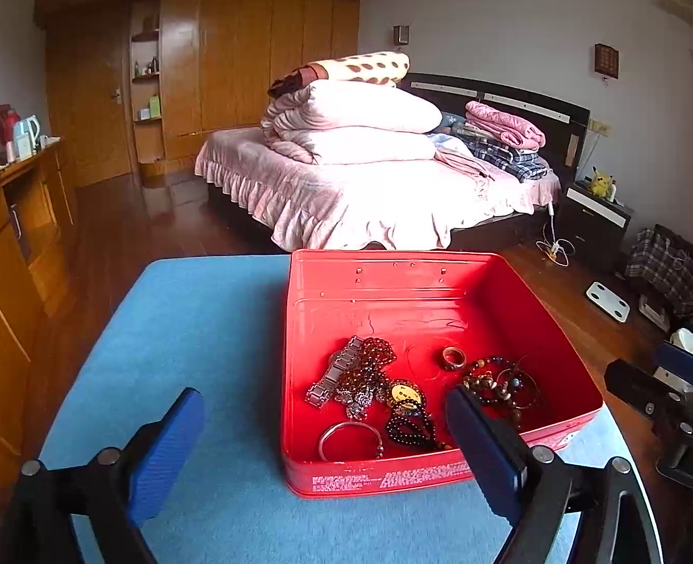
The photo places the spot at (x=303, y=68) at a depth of 36.1 inches.
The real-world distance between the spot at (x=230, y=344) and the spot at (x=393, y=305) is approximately 7.4 inches.
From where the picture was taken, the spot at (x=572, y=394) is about 8.5 inches away.
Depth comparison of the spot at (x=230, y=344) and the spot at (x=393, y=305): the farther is the spot at (x=393, y=305).
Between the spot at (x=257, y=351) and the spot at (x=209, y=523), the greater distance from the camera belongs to the spot at (x=257, y=351).
